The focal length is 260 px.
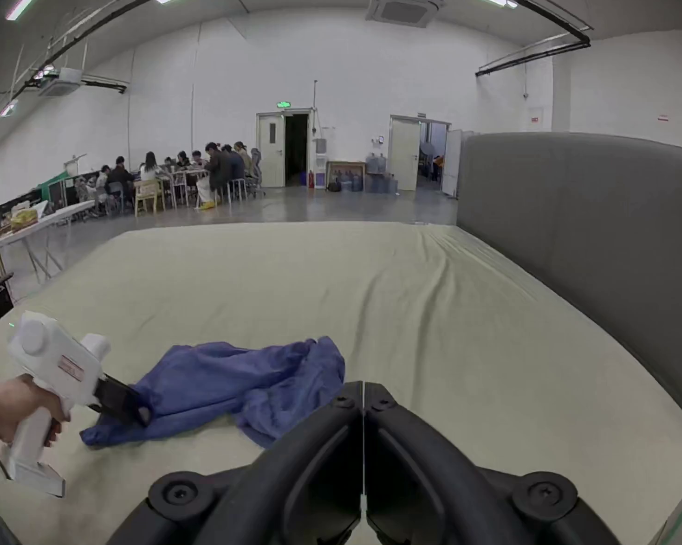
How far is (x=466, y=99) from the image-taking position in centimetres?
589.4

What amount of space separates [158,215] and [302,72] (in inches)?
196.00

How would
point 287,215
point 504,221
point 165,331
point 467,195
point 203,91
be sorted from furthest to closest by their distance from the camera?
point 203,91 → point 287,215 → point 467,195 → point 504,221 → point 165,331

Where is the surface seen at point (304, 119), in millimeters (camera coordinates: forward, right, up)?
(6347, -1039, 4117)

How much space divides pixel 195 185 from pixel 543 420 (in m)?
5.874

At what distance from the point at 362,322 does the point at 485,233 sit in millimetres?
846

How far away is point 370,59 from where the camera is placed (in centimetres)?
548.4

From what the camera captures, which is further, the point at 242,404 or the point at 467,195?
the point at 467,195

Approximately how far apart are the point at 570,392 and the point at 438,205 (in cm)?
553.5

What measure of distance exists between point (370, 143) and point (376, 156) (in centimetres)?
39.5

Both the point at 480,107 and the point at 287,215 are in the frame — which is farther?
the point at 480,107

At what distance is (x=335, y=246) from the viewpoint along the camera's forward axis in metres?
0.967

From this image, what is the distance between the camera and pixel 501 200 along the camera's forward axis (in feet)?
3.001

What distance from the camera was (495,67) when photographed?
462.2 cm

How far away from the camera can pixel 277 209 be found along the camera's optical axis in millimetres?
4455

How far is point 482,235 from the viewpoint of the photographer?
1.081m

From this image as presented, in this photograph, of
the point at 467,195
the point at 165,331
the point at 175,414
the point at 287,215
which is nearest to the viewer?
the point at 175,414

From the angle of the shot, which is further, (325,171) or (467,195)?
(325,171)

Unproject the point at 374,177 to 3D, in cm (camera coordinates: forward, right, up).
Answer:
(616.9, 79.2, 233.4)

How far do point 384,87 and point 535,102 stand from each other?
4.577m

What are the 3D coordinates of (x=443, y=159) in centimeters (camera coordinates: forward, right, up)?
(700.9, 298.4, 339.9)

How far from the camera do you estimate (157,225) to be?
351.0 centimetres

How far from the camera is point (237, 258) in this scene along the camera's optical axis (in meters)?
0.853
